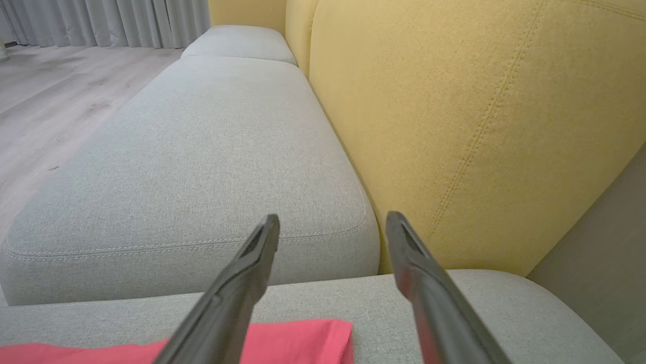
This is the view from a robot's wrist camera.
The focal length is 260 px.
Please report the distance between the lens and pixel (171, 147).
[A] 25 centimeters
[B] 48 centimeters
[B] 48 centimeters
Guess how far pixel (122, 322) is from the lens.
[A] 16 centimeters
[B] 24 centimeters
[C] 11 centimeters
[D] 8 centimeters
[B] 24 centimeters
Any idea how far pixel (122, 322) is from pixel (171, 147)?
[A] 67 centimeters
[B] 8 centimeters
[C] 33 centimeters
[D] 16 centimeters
[C] 33 centimeters
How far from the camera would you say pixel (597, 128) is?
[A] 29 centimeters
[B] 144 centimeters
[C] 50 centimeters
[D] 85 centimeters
[A] 29 centimeters
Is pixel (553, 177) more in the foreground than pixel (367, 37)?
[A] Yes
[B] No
[A] Yes
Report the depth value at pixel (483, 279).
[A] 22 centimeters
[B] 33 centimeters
[B] 33 centimeters
